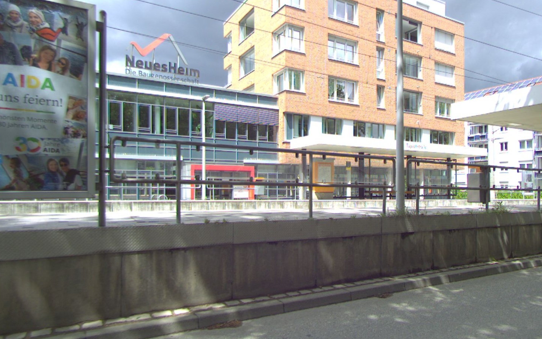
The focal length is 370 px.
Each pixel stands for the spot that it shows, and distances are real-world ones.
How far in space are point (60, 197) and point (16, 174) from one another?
41 cm

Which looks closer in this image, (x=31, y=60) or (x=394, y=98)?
(x=31, y=60)

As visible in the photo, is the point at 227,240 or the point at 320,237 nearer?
the point at 227,240

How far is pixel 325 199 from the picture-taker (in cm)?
1512

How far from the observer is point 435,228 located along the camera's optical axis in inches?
240

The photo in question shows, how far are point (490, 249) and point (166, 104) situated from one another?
18.2 m

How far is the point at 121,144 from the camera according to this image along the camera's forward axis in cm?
394

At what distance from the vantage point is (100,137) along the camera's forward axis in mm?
3926

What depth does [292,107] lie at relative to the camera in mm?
23923

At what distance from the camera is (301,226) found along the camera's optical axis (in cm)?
482

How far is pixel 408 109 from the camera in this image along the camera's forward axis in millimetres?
30841

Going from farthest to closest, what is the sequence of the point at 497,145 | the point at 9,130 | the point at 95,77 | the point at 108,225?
the point at 497,145
the point at 108,225
the point at 95,77
the point at 9,130

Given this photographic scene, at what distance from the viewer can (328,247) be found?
499 centimetres

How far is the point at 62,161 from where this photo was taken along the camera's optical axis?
3.69m

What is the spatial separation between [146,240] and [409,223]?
4.00 metres

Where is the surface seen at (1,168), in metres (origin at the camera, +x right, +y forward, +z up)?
(-2.43, 3.46, 0.01)

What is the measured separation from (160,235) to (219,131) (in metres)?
18.9

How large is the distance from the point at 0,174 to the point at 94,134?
852 mm

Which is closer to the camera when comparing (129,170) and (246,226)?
(129,170)

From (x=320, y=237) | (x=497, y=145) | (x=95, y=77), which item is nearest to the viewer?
(x=95, y=77)

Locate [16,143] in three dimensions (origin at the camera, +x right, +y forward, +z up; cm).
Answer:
(-231, 351, 23)

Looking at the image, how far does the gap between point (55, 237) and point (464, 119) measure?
1008cm

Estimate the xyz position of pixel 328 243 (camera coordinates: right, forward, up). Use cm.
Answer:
(80, 502, -98)
